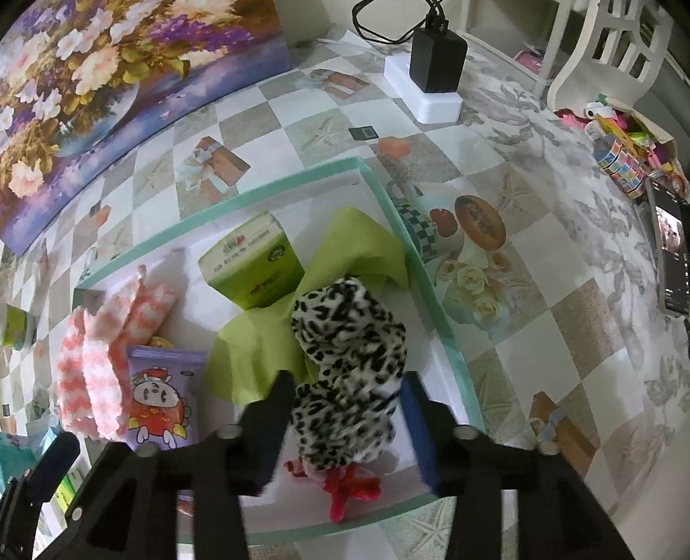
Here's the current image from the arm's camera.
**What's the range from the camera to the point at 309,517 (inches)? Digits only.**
5.4

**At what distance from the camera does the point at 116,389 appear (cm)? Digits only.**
13.9

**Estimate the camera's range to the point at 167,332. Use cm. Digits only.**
19.0

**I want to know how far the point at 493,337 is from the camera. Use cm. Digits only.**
17.7

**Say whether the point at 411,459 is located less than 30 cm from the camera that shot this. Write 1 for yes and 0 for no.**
1

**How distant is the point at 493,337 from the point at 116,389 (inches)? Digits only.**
10.3

